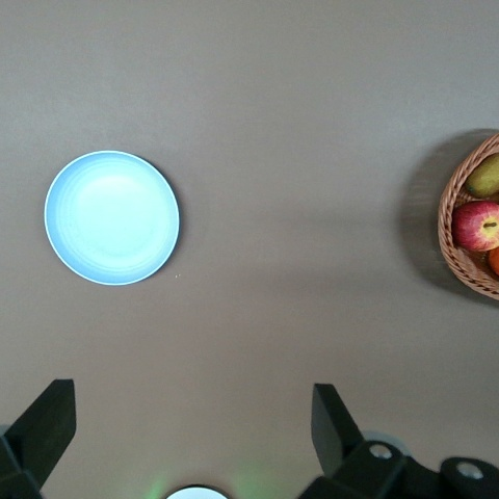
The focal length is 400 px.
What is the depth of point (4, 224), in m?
0.617
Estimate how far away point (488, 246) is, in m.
0.546
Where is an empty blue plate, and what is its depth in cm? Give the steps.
Location: (111, 216)
Edge pixels: (44, 218), (179, 218)
Apparent span = 179 - 44 = 135 px
True span ≈ 19.9 cm
Distance from the camera = focal length * true span / apparent span = 400 * 19.9 / 135 = 59.0 cm
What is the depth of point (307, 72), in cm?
56.9
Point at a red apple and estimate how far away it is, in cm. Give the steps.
Location: (480, 226)
Edge pixels: (482, 201), (482, 253)
Apparent span = 253 - 201 = 52 px
True span ≈ 7.1 cm
Distance from the camera = focal length * true span / apparent span = 400 * 7.1 / 52 = 54.6 cm
